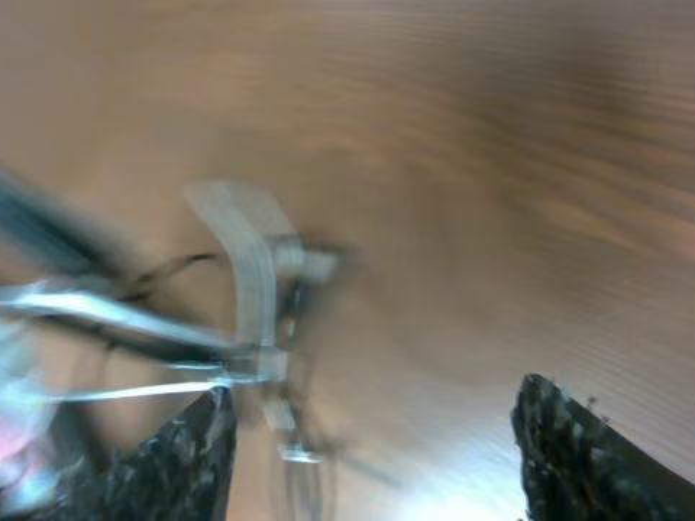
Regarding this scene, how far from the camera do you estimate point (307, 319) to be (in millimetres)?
368

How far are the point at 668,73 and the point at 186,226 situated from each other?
455 millimetres

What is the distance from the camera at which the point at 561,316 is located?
24.8 cm

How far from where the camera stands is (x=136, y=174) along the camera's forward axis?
65.3 centimetres

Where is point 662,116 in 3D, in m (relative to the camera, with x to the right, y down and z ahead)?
(0.169, -0.077, 0.243)

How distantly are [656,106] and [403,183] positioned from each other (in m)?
0.163

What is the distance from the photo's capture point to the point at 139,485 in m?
0.072

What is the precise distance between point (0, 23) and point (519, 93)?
30.54 inches

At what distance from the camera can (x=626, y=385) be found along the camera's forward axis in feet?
0.721

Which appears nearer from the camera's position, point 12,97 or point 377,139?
point 377,139

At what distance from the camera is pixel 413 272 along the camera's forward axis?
0.317 metres

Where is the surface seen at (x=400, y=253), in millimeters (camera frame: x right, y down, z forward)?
(37, -5, 329)

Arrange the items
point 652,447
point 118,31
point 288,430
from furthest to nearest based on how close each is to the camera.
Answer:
point 118,31
point 288,430
point 652,447

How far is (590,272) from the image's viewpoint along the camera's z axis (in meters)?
0.245

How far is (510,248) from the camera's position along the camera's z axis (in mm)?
277

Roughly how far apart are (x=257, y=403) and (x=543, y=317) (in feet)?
0.765

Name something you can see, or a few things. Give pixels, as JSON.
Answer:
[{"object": "cables", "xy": [125, 340]}]

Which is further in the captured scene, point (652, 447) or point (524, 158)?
point (524, 158)
